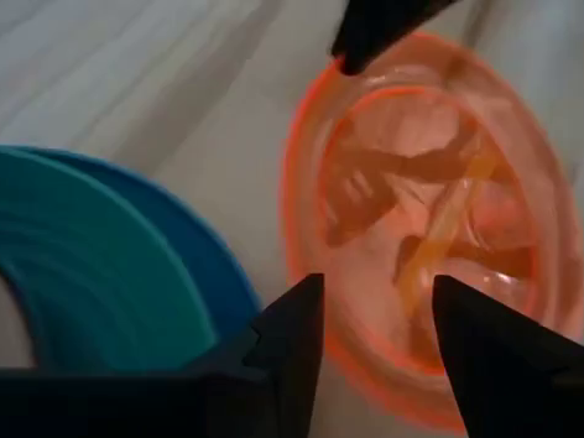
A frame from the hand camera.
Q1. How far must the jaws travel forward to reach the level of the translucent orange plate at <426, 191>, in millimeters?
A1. 77

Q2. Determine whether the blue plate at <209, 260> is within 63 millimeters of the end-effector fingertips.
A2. No.

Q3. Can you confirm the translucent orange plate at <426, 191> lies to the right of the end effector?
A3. Yes.

